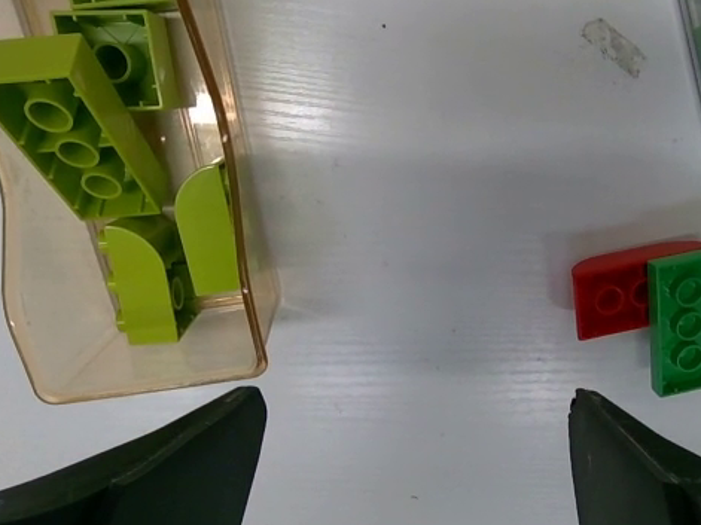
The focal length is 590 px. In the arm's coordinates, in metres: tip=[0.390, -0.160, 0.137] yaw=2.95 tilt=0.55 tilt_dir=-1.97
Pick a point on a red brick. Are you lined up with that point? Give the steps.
Red brick: at (609, 292)
Where the gripper would land: (380, 283)
Offset right in the picture: about 0.098 m
Offset up in the picture: about 0.000 m
Picture right, in the arm's axes = (cos(yaw), sin(yaw)) = (cos(2.95), sin(2.95)) = (-0.982, 0.190)
Picture up, in the arm's axes = (-sin(yaw), cos(yaw)) = (-0.190, -0.982)
Move = offset right * picture right + offset up * picture up = 0.098 * (-0.982, 0.190) + 0.000 * (-0.190, -0.982) = (-0.096, 0.019) m
Goal = tip + move = (0.390, -0.160) + (-0.096, 0.019) = (0.294, -0.141) m
Distance to move = sqrt((-0.096)^2 + 0.019^2) = 0.098 m
Lined up (within 0.02 m)? 0.098 >= 0.02, so no
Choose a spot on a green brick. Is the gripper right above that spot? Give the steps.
Green brick: at (688, 321)
Where the gripper would land: (380, 283)
Offset right in the picture: about 0.133 m
Offset up in the picture: about -0.013 m
Picture right, in the arm's axes = (cos(yaw), sin(yaw)) = (cos(2.95), sin(2.95)) = (-0.982, 0.190)
Picture up, in the arm's axes = (-sin(yaw), cos(yaw)) = (-0.190, -0.982)
Move = offset right * picture right + offset up * picture up = 0.133 * (-0.982, 0.190) + (-0.013) * (-0.190, -0.982) = (-0.128, 0.038) m
Goal = tip + move = (0.390, -0.160) + (-0.128, 0.038) = (0.262, -0.122) m
Distance to move = sqrt((-0.128)^2 + 0.038^2) = 0.134 m
Lined up (within 0.02 m)? 0.134 >= 0.02, so no
